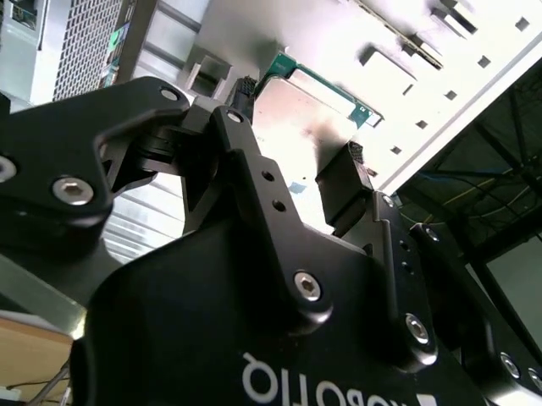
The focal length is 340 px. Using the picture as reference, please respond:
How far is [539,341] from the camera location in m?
1.09

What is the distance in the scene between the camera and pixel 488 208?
1.53m

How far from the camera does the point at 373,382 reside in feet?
0.23

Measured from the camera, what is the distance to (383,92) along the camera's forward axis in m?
0.33

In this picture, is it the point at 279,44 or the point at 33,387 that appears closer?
the point at 279,44

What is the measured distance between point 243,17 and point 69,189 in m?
0.28

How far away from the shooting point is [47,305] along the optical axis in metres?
0.06

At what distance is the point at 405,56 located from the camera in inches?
12.44

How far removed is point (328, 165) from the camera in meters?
0.16

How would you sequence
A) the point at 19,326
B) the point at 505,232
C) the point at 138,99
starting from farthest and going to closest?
the point at 505,232 > the point at 19,326 > the point at 138,99

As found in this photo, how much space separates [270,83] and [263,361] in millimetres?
106

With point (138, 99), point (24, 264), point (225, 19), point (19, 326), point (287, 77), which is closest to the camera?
point (24, 264)

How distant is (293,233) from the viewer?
3.12 inches

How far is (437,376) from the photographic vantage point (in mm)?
79

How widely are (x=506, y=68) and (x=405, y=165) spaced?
13.7 centimetres

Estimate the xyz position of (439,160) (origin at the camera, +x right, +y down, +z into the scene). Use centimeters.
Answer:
(68.6, -16.7, 134.1)

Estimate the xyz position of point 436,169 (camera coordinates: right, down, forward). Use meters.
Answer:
(0.666, -0.129, 1.328)

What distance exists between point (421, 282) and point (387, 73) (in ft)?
0.92

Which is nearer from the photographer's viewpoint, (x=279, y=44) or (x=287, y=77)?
(x=287, y=77)

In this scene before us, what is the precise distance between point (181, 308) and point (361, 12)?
0.31 m

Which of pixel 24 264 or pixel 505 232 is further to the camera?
pixel 505 232

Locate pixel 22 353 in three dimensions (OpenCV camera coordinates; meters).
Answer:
(-0.726, 0.446, 0.976)
